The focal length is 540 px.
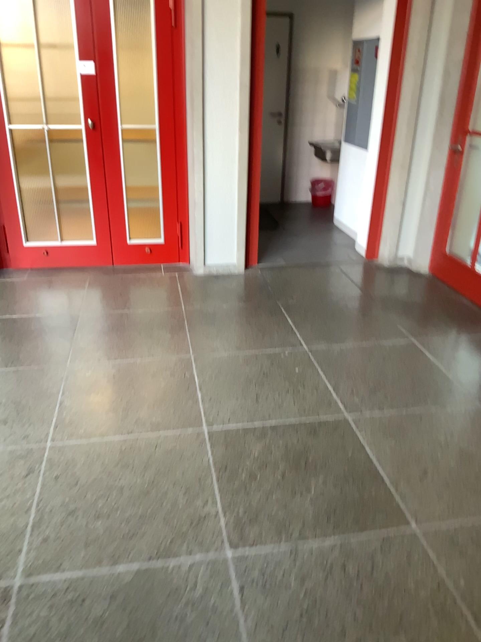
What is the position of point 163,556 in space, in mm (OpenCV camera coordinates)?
(-262, 791, 1783)

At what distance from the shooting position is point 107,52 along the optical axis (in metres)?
3.73

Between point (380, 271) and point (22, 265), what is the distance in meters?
2.90

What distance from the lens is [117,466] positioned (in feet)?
7.17

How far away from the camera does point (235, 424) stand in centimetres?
246

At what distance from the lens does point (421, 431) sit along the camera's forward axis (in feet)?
8.03

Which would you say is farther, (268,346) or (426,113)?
(426,113)

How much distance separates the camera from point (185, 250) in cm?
442

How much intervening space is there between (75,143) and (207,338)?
191 cm

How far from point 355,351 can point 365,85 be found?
2.57m

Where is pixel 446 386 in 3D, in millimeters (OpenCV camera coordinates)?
(1071, 351, 2803)

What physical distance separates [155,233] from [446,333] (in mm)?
2649

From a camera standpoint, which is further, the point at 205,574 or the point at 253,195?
the point at 253,195

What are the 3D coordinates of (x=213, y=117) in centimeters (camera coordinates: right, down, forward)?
(-21, -144, 384)

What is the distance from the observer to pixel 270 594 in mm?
1669

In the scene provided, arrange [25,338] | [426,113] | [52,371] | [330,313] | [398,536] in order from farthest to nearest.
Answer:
[426,113] > [330,313] > [25,338] > [52,371] > [398,536]

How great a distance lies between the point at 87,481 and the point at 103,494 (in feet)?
0.34

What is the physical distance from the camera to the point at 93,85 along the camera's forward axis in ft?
12.5

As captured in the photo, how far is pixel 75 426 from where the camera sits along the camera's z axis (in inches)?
95.4

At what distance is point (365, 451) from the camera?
2309 mm

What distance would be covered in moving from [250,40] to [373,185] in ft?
4.92

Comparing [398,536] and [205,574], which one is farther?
[398,536]

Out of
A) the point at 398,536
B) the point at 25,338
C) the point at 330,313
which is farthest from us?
the point at 330,313
